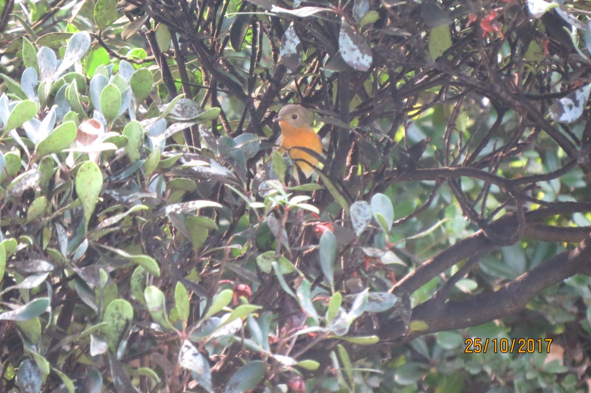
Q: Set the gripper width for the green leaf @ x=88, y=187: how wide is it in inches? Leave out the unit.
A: 1.0
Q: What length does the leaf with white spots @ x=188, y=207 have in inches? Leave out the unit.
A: 2.6
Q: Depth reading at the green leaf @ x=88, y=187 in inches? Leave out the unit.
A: 35.3
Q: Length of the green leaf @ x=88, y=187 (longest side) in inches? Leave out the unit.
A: 2.6
